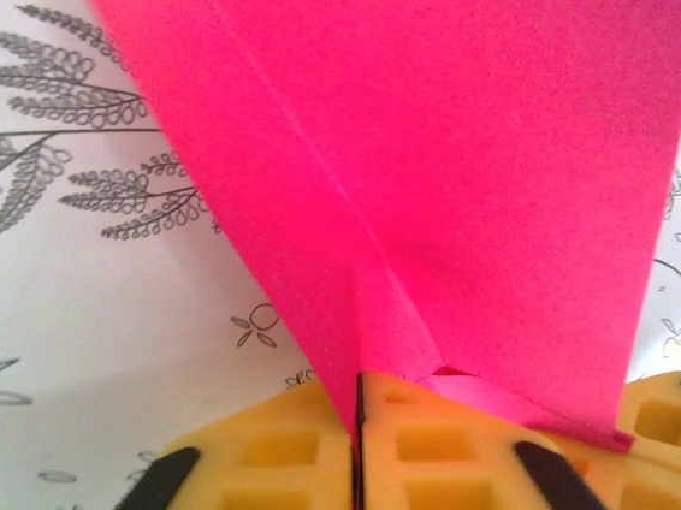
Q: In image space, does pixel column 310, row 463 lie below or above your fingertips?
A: Below
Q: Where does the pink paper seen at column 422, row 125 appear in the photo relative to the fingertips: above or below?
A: Above
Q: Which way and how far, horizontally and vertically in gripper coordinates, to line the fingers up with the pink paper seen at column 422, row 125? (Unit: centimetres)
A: Right 1.2 centimetres, then up 4.9 centimetres
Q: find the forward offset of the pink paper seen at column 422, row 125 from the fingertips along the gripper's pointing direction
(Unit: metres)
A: 0.019 metres
